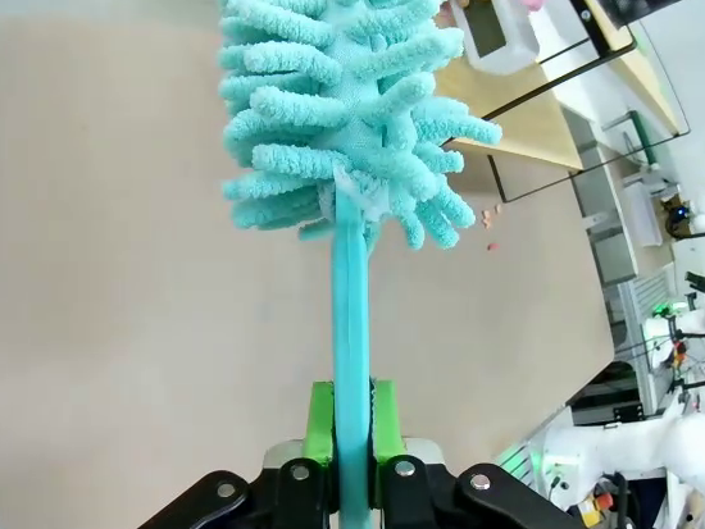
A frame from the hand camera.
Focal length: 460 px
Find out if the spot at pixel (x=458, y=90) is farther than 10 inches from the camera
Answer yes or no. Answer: yes
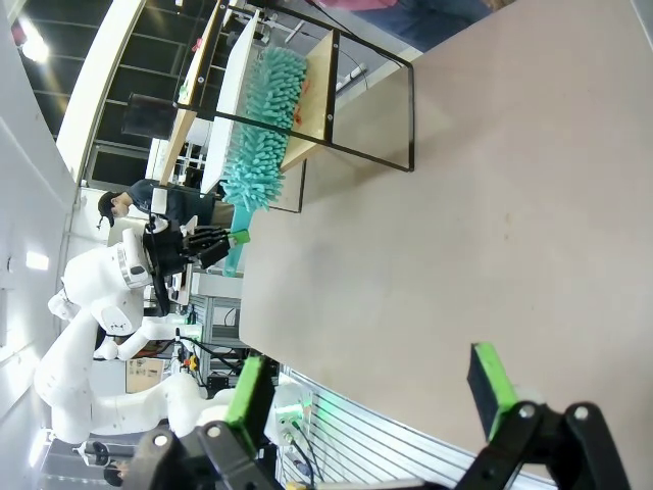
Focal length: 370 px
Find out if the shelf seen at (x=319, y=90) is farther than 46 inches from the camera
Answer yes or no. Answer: no
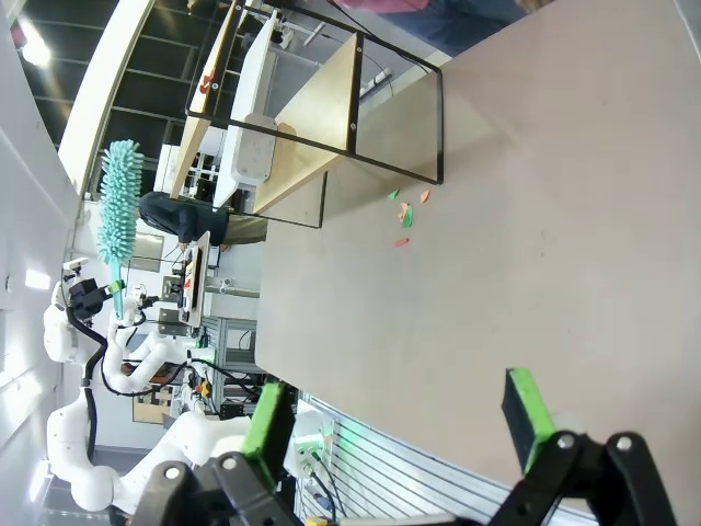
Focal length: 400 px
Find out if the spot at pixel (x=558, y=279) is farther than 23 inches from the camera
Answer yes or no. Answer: no
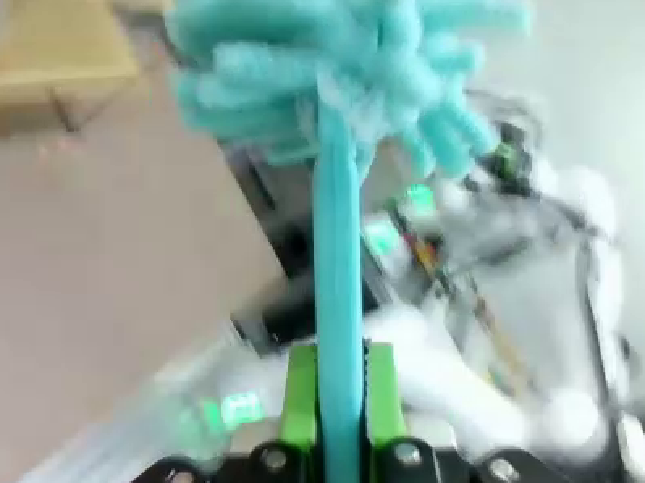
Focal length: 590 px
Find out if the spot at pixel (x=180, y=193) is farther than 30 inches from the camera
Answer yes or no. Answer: yes
